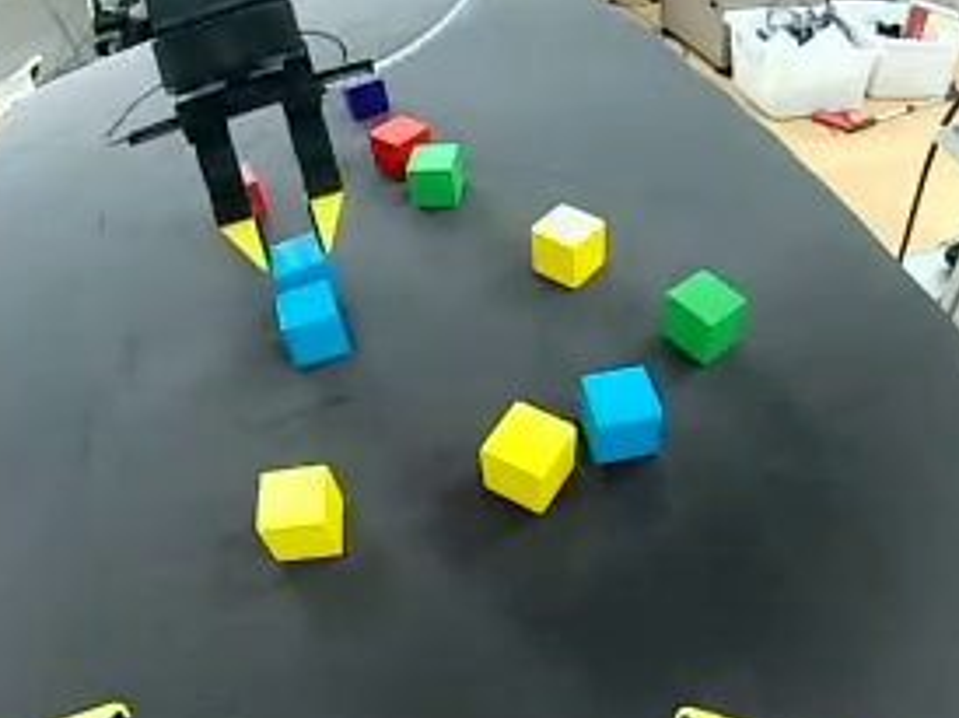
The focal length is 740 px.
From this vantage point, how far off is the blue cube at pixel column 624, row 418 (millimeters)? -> 305 mm
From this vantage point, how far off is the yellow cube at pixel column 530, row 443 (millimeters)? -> 306 mm
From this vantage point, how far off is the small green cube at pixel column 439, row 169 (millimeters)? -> 435 mm
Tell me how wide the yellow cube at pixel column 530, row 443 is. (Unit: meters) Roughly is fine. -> 0.04 m
